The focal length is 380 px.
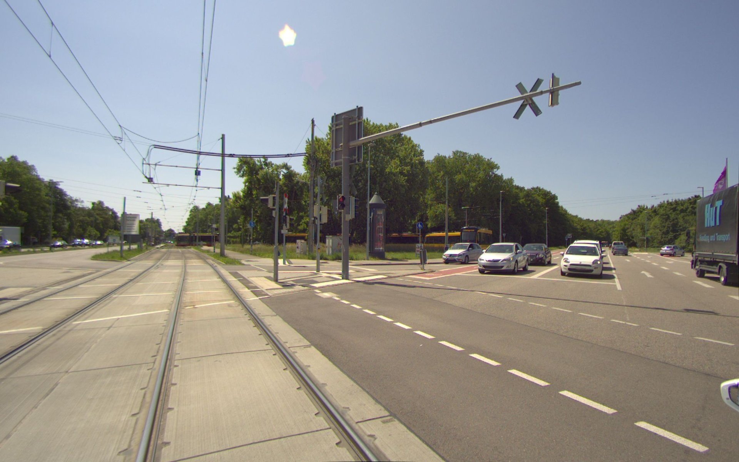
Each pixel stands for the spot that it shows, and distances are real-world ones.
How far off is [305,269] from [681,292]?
1427 cm

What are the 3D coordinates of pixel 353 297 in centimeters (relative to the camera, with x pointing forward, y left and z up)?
(963, 47, -155)

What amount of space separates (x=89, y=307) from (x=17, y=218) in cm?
8191

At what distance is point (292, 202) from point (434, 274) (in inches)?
1616

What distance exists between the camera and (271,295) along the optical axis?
32.7 feet

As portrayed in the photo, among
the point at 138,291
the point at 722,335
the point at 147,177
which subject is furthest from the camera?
the point at 147,177

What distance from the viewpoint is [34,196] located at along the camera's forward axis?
7524 cm

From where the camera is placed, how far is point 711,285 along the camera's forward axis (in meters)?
14.1

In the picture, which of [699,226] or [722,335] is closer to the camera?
[722,335]

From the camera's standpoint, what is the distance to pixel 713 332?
252 inches

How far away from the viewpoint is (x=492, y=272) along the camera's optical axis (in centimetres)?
1732

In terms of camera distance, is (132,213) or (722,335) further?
(132,213)

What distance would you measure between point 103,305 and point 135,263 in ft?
52.3

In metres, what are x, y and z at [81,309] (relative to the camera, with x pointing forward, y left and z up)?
(8.10, 6.22, -1.55)

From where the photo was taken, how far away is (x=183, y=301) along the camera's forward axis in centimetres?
908

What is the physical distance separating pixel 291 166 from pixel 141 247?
2086cm

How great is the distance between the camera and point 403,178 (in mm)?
52378

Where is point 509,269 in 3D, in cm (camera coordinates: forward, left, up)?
(1801, -653, -165)

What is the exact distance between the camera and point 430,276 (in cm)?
1521

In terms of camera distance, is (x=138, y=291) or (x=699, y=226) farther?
(x=699, y=226)

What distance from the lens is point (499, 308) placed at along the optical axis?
8.30 metres

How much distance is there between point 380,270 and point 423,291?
7.83m

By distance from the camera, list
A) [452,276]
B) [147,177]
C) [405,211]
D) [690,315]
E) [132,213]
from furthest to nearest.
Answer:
1. [405,211]
2. [132,213]
3. [147,177]
4. [452,276]
5. [690,315]
